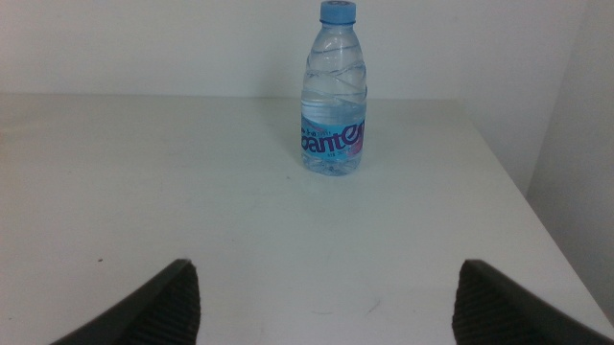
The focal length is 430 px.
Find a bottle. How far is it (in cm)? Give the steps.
Location: (333, 97)
Opposite edges: (303, 88), (366, 88)
Size in pixels = 366 - 303 = 63 px
Physical size ≈ 6.0 cm
Depth = focal length × physical size / size in pixels = 430 × 6.0 / 63 = 41.0 cm
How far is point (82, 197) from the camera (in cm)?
42.2
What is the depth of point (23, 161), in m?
0.48
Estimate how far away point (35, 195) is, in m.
0.42
